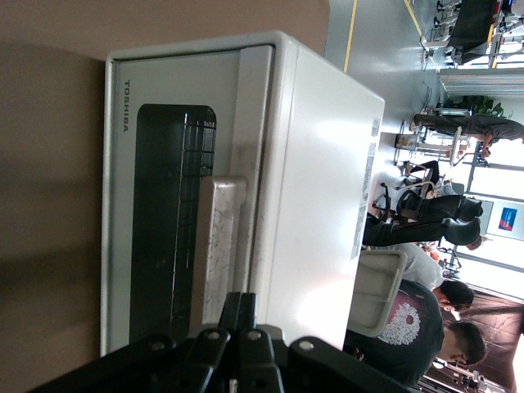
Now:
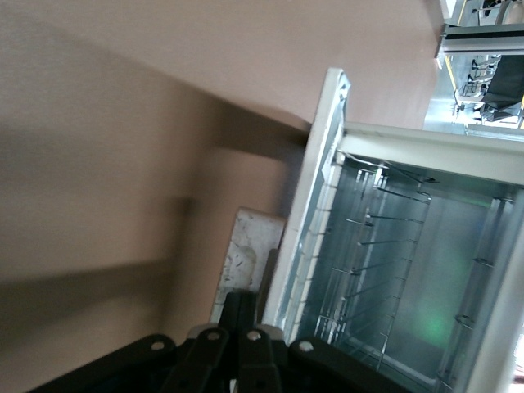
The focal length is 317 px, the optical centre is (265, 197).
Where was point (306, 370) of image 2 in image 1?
on the gripper
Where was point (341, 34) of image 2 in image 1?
out of view
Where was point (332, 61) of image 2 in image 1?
out of view
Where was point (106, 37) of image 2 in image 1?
out of view
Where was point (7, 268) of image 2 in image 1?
out of view
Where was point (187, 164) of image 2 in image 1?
out of view
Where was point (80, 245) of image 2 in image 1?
out of view
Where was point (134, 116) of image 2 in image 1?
out of view
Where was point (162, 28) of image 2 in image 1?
out of view
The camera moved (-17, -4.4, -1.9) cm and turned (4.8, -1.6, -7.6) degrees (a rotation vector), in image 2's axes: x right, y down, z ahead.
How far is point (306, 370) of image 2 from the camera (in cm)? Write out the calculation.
Same point in image 1: it moves with the camera, so can't triangulate
Depth by eye ~ 9.7 cm
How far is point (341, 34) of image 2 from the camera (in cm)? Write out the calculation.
Same point in image 1: out of view, so can't triangulate
Depth by eye ~ 33.0 cm
